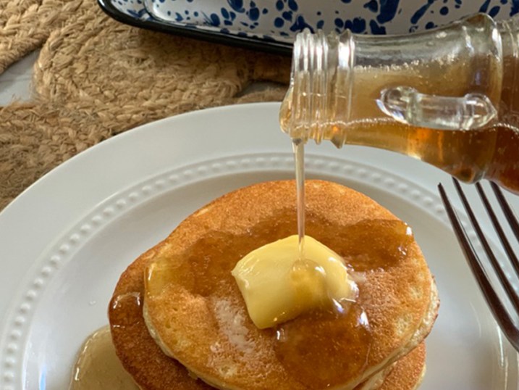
What's the as-the-crow-flies distance from the pat of butter at (291, 280) to the syrup drizzle at (300, 191)? (Unit: inches) -> Estimated: 1.0 in.
how far away is the bottle mouth opening at (315, 86) from the syrup bottle neck at (394, 80)
(Unit: inches) -> Approximately 0.8 in.
I need to know: is the syrup drizzle at (300, 191) nearer the camera than the syrup bottle neck at (394, 80) is? True or false? -> False.
How far does the bottle mouth opening at (315, 86) lie from the point of view of this shot? (Unit: inches) -> Roughly 10.1 in.
